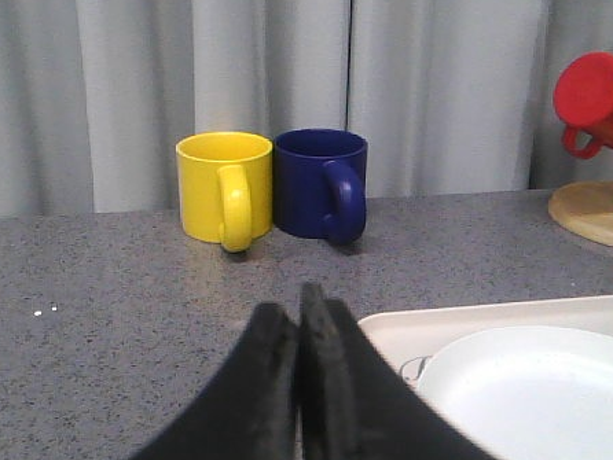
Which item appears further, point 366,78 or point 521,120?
point 521,120

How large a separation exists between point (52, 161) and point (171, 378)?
345 millimetres

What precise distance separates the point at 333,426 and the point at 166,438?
0.022 m

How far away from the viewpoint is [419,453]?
7.1 centimetres

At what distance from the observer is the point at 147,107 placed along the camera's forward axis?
65.5cm

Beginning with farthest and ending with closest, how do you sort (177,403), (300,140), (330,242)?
(300,140), (330,242), (177,403)

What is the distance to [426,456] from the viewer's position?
0.071 m

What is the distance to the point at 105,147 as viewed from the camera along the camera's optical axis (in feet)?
2.149

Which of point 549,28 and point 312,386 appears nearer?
point 312,386

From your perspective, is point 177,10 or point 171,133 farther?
point 171,133

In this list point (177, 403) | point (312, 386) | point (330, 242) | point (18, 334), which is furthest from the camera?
point (330, 242)

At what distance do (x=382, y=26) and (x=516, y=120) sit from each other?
0.175m

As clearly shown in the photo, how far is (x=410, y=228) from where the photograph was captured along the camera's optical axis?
645mm

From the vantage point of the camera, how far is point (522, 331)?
0.451 metres

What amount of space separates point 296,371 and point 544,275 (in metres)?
0.494

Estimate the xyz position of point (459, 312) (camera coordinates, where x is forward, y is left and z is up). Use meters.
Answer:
(0.493, -0.110, -0.059)

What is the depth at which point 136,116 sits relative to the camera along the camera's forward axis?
65.2 cm

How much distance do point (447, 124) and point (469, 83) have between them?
47 millimetres

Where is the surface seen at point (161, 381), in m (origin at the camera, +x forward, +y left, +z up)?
(0.436, 0.093, -0.096)

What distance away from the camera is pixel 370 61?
64.1cm

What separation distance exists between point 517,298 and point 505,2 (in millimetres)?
293

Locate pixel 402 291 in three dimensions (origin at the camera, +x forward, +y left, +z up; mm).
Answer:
(537, -75, -49)

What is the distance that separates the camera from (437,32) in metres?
0.656
